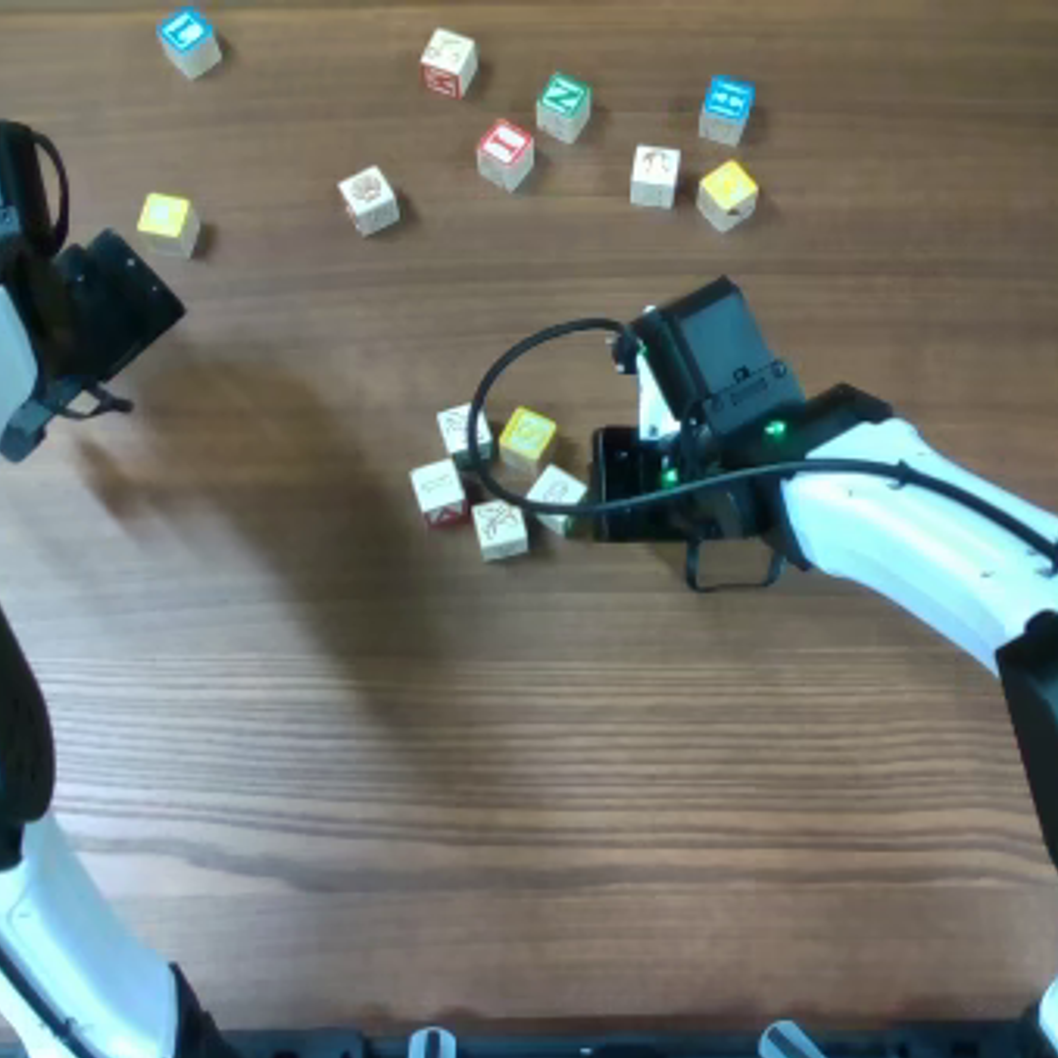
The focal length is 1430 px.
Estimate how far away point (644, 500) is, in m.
0.82
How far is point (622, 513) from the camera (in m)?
0.81
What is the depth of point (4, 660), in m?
0.52
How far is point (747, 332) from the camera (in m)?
0.71
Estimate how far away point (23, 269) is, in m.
0.67
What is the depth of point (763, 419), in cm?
71.2
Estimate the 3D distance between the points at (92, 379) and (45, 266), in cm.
15.7
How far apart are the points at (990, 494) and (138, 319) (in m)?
0.52
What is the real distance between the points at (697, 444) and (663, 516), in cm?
6.1
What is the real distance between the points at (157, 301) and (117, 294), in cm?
2.9
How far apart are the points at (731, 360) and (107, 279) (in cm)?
38.0
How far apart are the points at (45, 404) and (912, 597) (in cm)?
52.2
